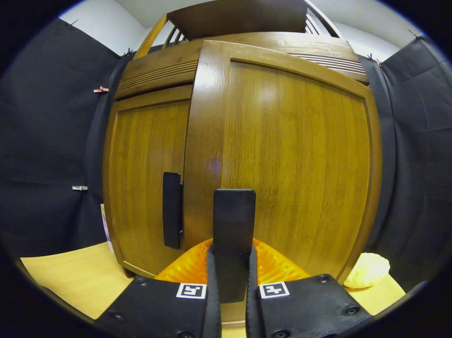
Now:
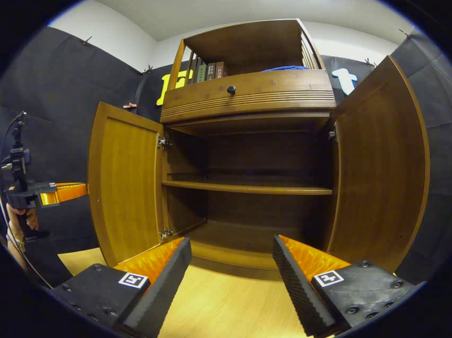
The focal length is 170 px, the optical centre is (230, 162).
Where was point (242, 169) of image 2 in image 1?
hidden
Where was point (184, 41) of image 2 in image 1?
[168, 15]
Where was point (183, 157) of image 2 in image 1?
hidden
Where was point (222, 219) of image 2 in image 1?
hidden
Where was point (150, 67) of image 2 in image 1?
[129, 50]
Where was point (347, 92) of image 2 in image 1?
hidden
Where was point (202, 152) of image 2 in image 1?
hidden
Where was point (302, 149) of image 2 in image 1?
hidden
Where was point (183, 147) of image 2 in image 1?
hidden
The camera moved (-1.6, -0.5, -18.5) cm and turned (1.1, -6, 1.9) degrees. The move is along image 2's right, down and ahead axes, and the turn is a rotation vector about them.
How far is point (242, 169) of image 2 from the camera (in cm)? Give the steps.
Same point in image 1: hidden, so can't triangulate
Estimated depth ≈ 78.7 cm
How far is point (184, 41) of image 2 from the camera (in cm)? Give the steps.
Same point in image 1: (168, 15)
Lens distortion: too large to triangulate
Estimated depth ≈ 65.3 cm
